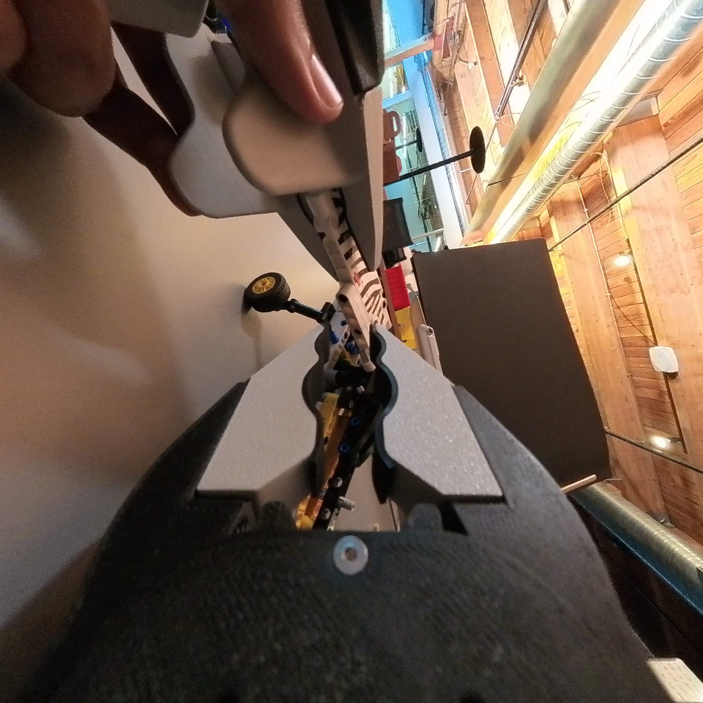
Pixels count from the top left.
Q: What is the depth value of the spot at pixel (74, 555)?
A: Looks like 8.4 centimetres.
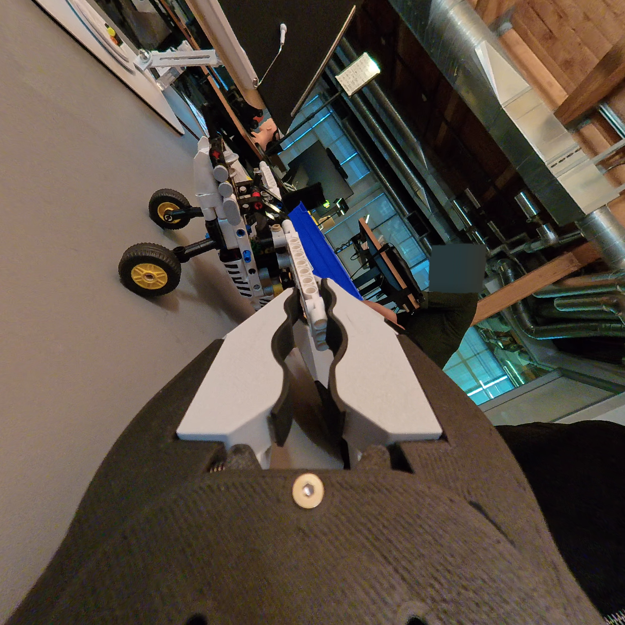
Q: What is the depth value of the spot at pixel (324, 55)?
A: Looks like 48.7 centimetres.
